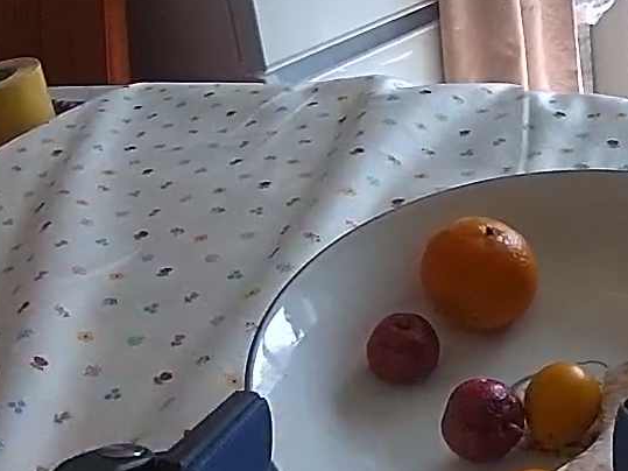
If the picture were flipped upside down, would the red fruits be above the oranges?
yes
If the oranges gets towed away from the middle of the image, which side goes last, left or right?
left
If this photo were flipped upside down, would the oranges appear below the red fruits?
yes
